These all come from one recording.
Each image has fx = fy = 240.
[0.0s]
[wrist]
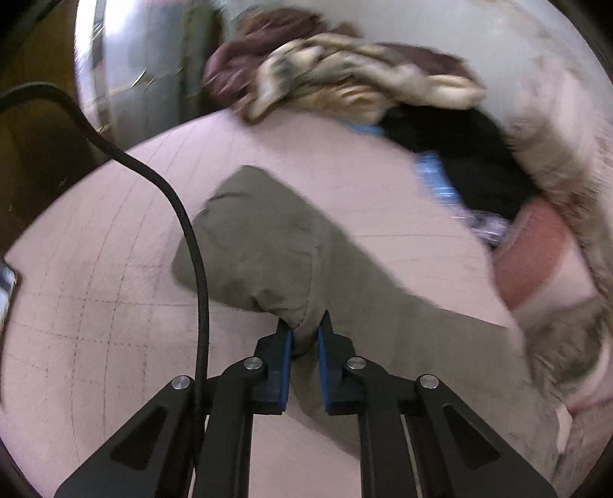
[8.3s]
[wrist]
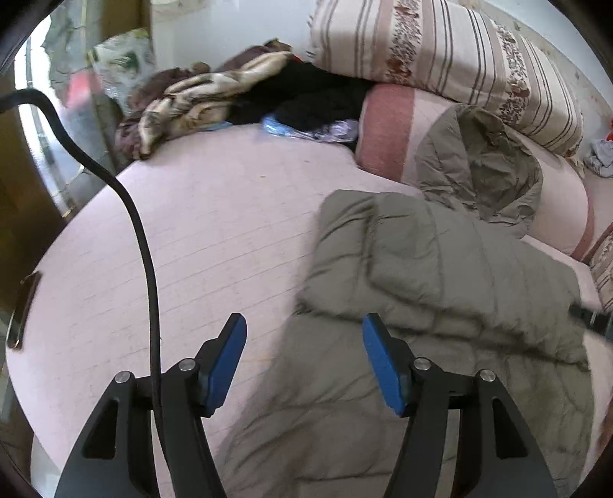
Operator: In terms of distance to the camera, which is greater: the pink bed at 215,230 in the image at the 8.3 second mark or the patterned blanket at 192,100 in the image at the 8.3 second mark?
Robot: the patterned blanket
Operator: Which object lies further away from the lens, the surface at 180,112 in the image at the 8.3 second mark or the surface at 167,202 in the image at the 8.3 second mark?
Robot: the surface at 180,112 in the image at the 8.3 second mark
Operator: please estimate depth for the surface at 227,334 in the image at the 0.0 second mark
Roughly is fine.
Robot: 6in
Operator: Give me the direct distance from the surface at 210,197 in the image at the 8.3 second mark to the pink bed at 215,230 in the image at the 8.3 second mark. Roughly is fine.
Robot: 3in
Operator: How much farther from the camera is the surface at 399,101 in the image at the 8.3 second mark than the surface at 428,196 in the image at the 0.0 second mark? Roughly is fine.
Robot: 2in
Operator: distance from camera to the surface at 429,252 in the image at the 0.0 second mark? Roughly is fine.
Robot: 11in
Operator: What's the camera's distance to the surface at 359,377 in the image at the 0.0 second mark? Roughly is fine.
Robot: 3in
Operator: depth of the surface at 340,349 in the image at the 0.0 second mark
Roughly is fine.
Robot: 3in
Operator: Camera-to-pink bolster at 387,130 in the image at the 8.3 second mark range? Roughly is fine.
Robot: 17in
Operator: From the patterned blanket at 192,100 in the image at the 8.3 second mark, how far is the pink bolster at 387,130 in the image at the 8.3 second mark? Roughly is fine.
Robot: 19in
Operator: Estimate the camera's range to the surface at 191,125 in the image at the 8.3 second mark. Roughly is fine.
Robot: 19in
